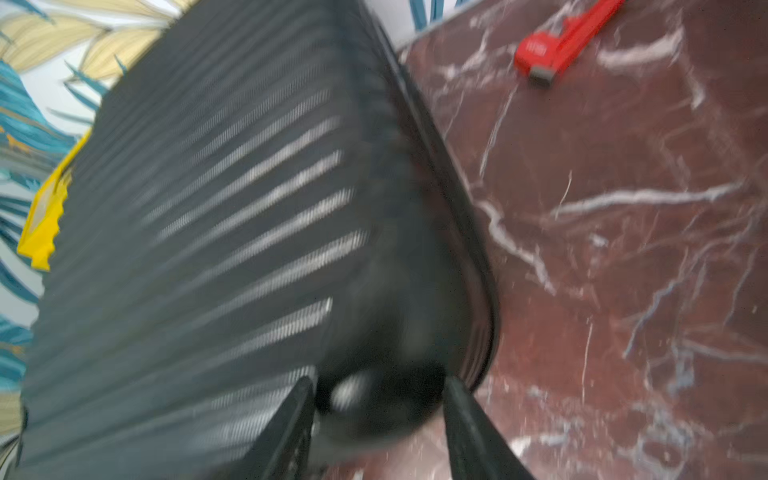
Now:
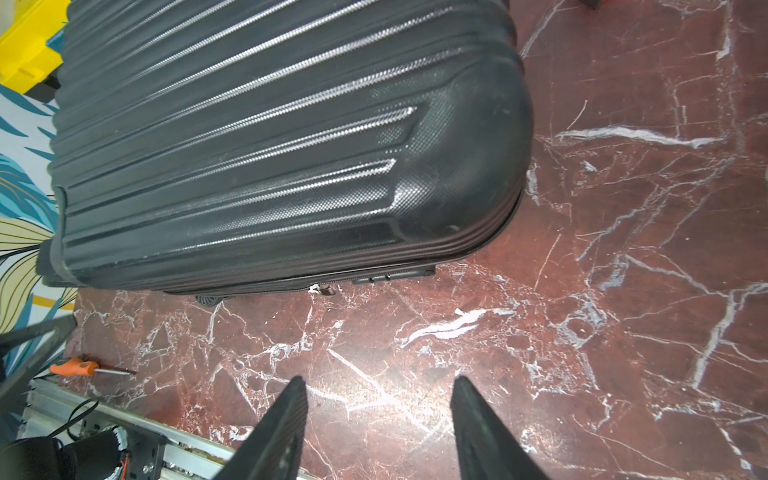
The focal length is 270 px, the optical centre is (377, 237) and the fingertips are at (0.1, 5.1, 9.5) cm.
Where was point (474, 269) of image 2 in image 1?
[502, 384]
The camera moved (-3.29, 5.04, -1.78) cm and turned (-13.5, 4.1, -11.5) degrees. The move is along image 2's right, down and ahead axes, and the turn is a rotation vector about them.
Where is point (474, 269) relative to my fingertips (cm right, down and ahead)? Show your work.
Match in image 1: (502, 384)
Lens distortion: small, but non-square pixels can throw off triangulation
Depth by eye: about 30.2 cm
Right of the camera: about 10.8 cm
Down from the camera: about 3.4 cm
Offset = (right, down, depth) - fingertips = (10.8, 3.4, 30.2) - (0.1, 5.1, 9.5) = (10.7, -1.7, 20.7) cm
Between the fingers? no
